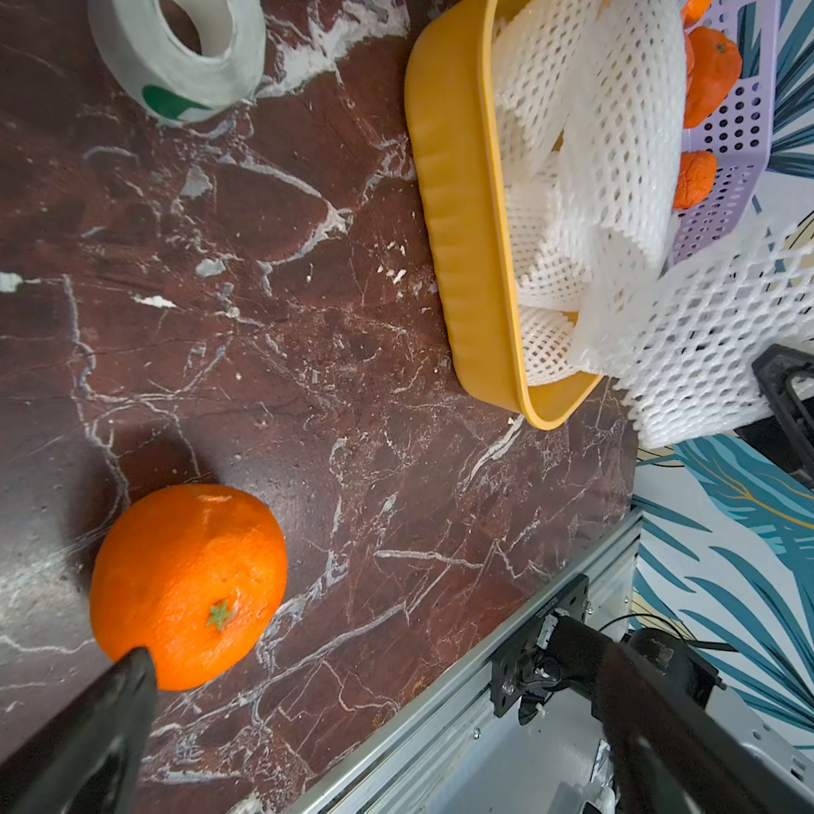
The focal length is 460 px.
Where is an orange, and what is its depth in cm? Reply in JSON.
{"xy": [190, 569], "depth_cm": 16.3}
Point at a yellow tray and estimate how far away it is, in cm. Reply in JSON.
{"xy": [448, 74], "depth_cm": 22.1}
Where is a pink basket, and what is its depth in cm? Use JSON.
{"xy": [732, 133], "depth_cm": 55.0}
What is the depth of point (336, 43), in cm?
22.4
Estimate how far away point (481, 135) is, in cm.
21.7
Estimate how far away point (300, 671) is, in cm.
27.9
